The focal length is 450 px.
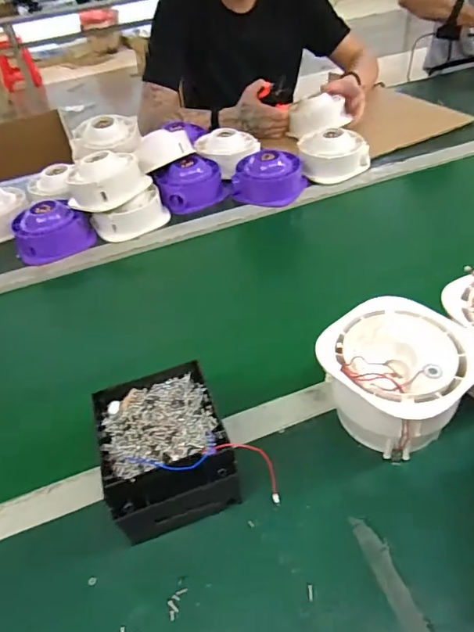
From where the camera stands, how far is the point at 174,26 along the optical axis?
1.20m

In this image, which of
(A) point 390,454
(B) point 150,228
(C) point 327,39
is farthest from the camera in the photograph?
(C) point 327,39

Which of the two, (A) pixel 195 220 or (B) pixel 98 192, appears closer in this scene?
(B) pixel 98 192

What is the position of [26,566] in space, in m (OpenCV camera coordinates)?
(-0.198, 0.235, 0.426)

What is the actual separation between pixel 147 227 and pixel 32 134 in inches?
51.62

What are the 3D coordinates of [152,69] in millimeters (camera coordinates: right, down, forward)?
(-228, -669, 1232)

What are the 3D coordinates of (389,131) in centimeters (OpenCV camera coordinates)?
(35.4, -43.0, 105.6)

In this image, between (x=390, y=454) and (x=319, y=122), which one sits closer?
(x=390, y=454)

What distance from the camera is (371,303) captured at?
508mm

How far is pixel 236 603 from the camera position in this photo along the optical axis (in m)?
0.39

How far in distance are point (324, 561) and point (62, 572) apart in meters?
0.24

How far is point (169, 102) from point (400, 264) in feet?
2.39

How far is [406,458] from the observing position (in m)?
0.46

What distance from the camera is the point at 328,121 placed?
1.02 m

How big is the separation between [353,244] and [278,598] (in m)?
0.88

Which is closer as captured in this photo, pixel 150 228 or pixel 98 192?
pixel 98 192

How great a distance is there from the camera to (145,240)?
82.2cm

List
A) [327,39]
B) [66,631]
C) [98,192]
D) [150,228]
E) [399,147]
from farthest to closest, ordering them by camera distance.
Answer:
1. [327,39]
2. [399,147]
3. [150,228]
4. [98,192]
5. [66,631]

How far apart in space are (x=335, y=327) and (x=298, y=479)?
6.41 inches

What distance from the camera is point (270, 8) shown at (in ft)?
4.06

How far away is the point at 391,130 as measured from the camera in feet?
3.47

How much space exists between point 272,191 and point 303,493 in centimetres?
57.1

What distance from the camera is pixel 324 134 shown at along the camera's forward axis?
916mm
